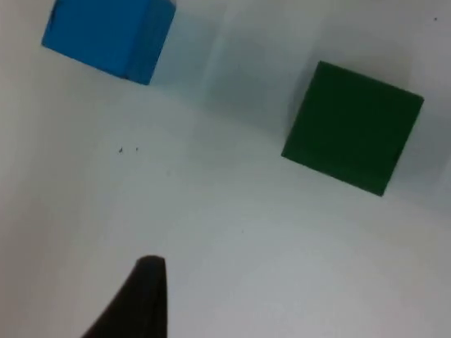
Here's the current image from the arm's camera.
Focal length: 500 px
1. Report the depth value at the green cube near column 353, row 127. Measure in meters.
0.233
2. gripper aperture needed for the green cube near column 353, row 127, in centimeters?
5.0
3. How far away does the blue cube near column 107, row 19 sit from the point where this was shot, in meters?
0.256
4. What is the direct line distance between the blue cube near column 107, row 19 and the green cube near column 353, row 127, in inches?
5.2
